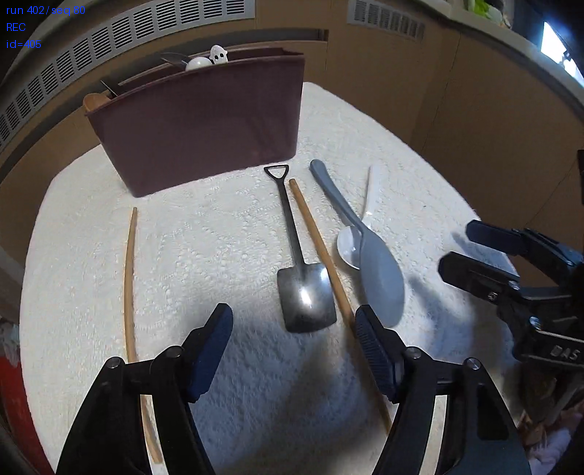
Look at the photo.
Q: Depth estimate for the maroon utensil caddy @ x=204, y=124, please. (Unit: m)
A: 0.149 metres
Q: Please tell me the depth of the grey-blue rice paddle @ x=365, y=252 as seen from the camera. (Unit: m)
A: 0.138 metres
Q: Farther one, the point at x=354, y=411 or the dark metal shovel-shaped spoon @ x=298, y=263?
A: the dark metal shovel-shaped spoon @ x=298, y=263
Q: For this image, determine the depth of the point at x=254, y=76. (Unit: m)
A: 0.128 metres
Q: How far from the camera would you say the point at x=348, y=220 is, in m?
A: 0.170 metres
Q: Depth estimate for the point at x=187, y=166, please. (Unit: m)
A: 0.176 metres
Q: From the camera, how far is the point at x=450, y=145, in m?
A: 0.538 metres
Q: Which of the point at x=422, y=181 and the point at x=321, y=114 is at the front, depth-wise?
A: the point at x=422, y=181
